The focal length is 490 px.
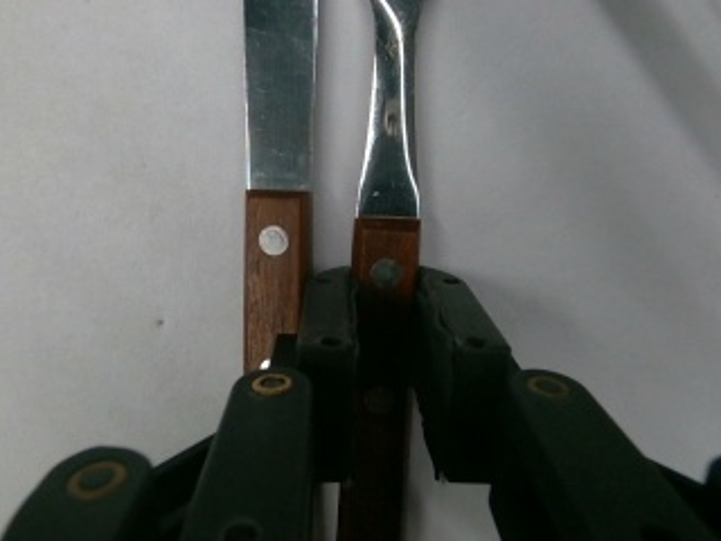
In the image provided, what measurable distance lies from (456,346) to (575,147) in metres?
0.054

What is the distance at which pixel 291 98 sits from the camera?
0.095 metres

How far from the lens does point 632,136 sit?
9.8 centimetres

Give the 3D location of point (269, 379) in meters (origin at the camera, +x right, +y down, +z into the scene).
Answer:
(-0.013, 0.015, 0.069)

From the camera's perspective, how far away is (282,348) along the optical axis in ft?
0.264

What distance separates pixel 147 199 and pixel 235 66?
0.109 ft

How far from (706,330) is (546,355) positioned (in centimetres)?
3.3

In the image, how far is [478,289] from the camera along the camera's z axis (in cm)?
10.4

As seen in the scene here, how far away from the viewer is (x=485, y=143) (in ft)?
0.324

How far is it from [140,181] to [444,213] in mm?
64

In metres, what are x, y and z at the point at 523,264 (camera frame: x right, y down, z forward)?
(0.033, -0.001, 0.103)

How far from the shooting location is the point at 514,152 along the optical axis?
9.9 cm

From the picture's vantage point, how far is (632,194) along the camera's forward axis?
10.0 cm

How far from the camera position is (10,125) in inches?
3.88

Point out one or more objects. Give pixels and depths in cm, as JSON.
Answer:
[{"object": "fork", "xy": [386, 226], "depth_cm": 8.7}, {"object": "knife", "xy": [280, 170], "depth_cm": 9.8}]
